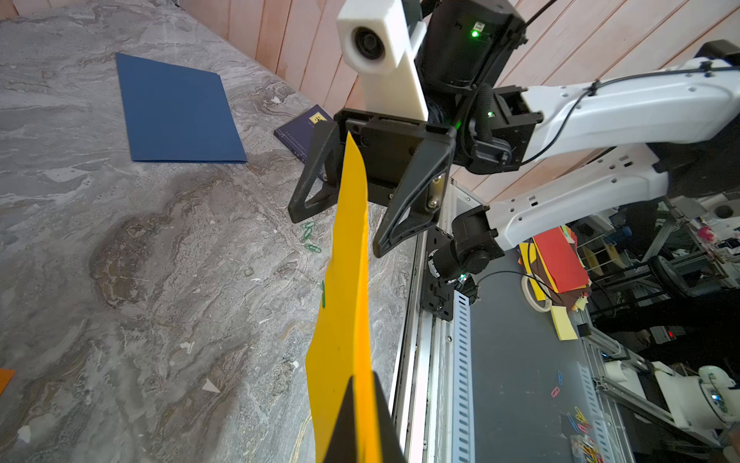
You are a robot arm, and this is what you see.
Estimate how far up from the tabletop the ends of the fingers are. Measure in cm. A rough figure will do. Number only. 26
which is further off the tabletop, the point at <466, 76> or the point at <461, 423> point at <466, 76>
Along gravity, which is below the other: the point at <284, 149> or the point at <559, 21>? point at <284, 149>
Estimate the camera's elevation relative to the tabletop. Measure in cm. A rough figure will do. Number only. 35
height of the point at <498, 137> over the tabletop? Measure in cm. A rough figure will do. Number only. 27
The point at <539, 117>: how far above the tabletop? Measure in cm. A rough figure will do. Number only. 30
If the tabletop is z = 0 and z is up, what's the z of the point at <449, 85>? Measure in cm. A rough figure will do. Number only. 28
